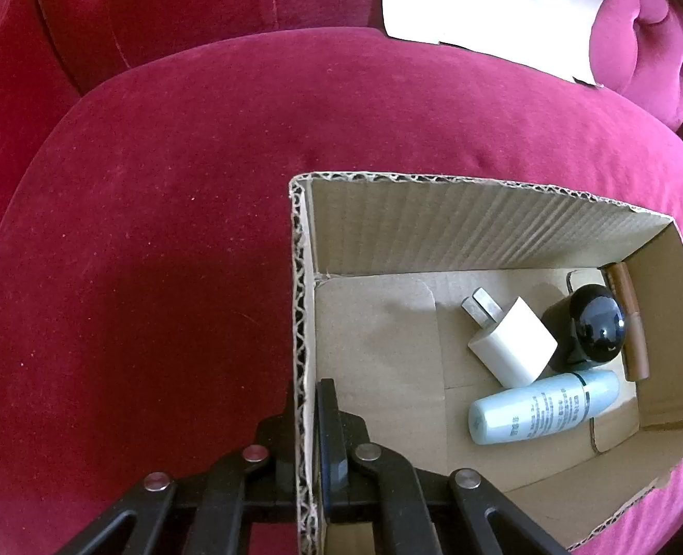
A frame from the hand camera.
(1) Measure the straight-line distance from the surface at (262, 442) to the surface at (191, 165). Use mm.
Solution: They're about 162 mm apart.
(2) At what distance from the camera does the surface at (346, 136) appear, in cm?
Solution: Estimated at 18.0 cm.
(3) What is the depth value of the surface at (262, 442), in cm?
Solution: Looks like 7.7 cm.
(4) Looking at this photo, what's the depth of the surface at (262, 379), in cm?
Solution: It's about 12.4 cm away.
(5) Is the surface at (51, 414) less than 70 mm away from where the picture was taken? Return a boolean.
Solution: false
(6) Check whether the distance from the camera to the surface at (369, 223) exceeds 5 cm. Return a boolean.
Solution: true
